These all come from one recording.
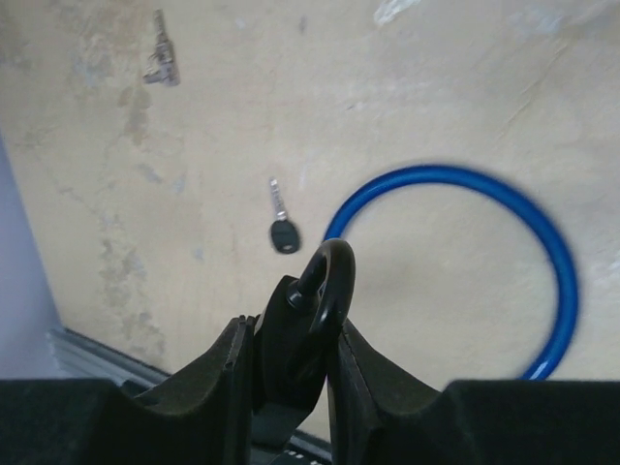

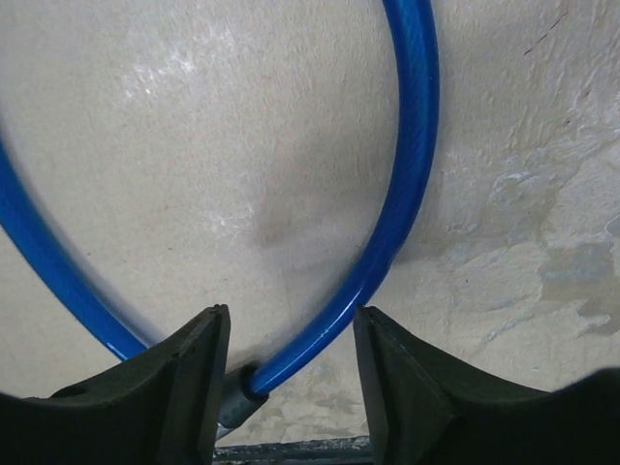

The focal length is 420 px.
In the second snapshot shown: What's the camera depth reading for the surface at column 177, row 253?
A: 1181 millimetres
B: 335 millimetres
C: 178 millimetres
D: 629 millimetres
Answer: C
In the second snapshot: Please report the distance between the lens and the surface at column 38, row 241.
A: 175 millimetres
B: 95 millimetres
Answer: A
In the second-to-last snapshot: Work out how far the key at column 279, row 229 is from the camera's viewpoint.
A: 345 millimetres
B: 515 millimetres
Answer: A
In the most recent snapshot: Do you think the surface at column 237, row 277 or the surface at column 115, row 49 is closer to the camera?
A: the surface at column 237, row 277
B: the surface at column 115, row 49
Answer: B
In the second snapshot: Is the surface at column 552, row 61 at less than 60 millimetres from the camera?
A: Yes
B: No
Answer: B
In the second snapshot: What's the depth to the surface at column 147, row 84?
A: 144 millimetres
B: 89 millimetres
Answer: A
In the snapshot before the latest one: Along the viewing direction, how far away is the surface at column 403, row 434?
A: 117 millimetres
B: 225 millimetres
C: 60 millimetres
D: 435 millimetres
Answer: C
